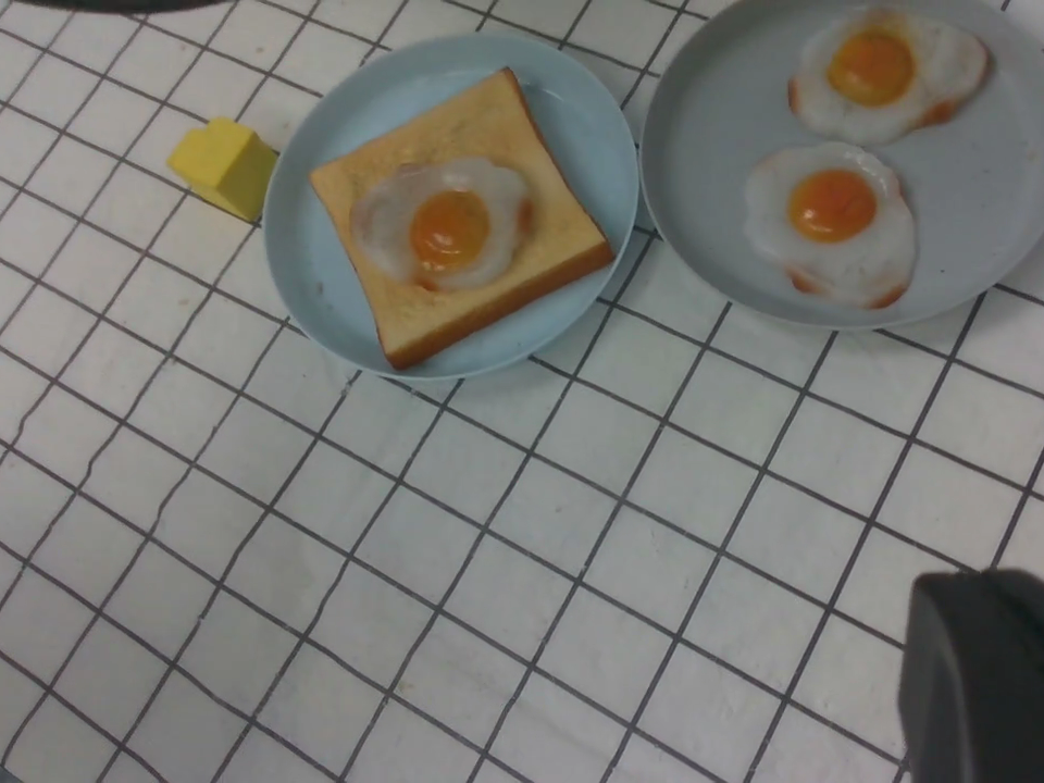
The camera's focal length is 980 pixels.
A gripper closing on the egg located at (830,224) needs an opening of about 7 cm.
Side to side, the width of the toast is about 11 cm.
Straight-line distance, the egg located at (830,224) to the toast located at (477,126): 18 cm.
